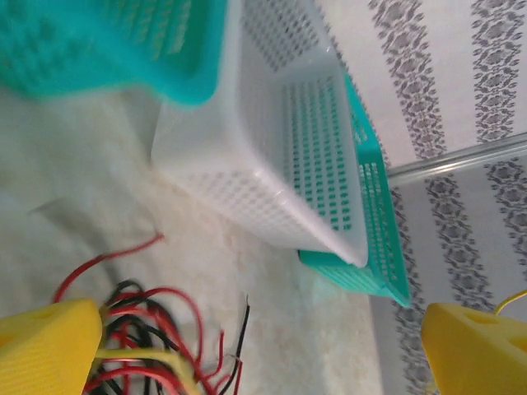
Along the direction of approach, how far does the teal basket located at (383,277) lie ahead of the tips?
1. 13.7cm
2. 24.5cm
2
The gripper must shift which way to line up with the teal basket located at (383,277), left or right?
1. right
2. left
1
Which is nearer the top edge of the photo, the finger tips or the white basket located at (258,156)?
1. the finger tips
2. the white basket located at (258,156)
2
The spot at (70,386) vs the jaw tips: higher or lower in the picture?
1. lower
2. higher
1
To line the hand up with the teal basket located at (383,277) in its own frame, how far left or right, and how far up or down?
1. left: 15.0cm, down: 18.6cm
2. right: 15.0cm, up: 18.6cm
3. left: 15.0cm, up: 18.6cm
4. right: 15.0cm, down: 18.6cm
4
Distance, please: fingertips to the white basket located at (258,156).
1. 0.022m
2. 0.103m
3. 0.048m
2
